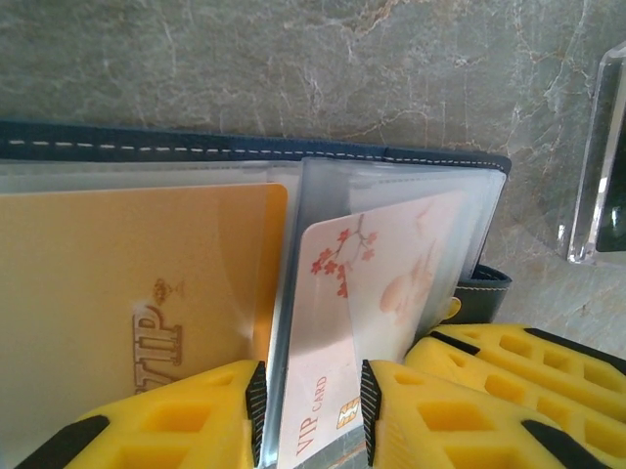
How far is the surface at (469, 368) from where the picture was taken? Roughly 11.3 cm.
How far apart, point to point, are the white VIP card located at (323, 293) and the gold VIP card located at (127, 293)? Roughly 4.3 cm.
The gold VIP card located at (127, 293) — depth? Roughly 7.0 cm.
depth from camera for the white VIP card located at (323, 293) Roughly 9.2 cm.
Let me know the depth of the surface at (273, 135). Roughly 8.5 cm.
